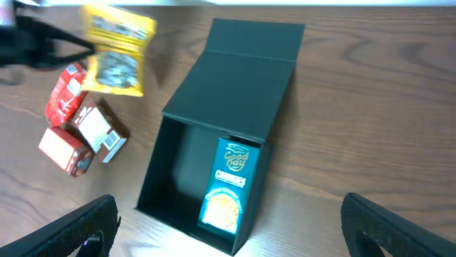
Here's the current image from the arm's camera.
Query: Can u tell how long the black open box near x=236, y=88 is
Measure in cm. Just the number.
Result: 42.8
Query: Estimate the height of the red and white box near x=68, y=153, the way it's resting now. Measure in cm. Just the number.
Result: 4.4
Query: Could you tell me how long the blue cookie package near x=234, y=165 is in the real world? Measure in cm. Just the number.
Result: 15.0
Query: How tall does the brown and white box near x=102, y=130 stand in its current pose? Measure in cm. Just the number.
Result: 2.9
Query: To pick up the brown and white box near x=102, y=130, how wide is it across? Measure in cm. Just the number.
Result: 8.5
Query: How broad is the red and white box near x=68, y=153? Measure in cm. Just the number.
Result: 7.4
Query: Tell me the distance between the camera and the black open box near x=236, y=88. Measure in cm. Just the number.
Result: 42.4
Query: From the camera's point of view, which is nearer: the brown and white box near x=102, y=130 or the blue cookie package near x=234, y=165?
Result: blue cookie package
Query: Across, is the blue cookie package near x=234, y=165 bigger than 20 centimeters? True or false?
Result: false
